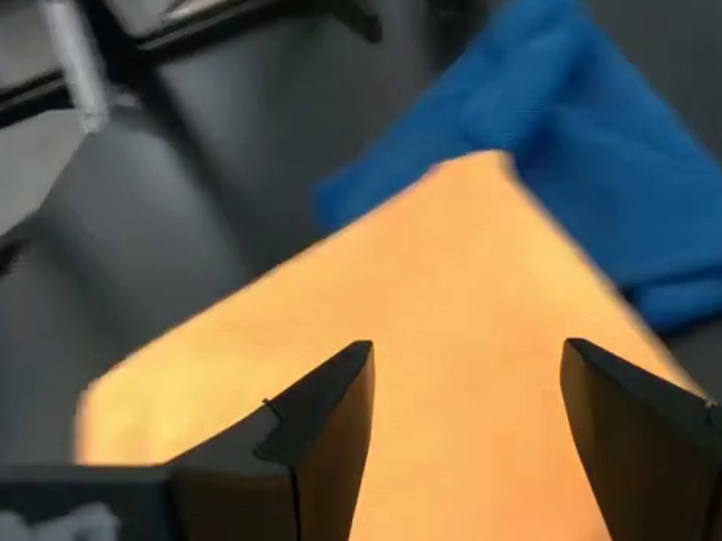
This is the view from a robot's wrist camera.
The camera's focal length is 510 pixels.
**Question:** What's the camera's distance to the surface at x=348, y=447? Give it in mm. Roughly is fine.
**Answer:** About 83 mm

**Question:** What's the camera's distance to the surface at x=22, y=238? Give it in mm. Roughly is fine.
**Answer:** About 398 mm

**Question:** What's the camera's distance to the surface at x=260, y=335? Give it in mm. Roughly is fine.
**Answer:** About 213 mm

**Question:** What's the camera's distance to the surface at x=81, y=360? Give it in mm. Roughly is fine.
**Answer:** About 278 mm

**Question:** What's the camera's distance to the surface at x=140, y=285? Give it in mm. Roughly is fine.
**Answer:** About 303 mm

